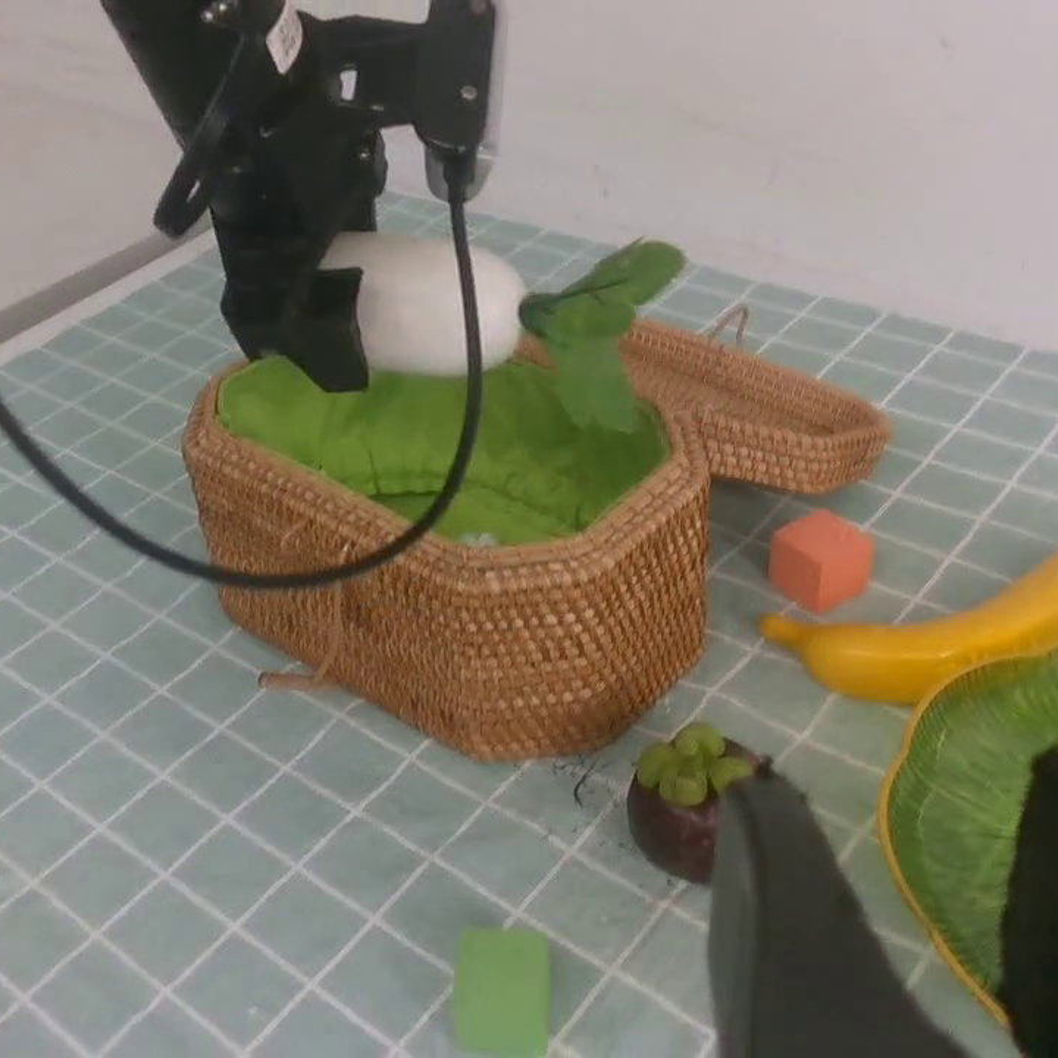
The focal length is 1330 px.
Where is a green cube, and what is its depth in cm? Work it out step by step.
Pixel: (500, 986)
Edge pixels: (453, 993), (550, 993)
Size in the image = 550 - 453 = 97 px
Real size: about 3.7 cm
Distance from the camera = focal length * real size / size in the image = 1330 * 3.7 / 97 = 50.7 cm
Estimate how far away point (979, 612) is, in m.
0.64
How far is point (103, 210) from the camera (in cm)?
124.8
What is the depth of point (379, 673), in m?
0.66
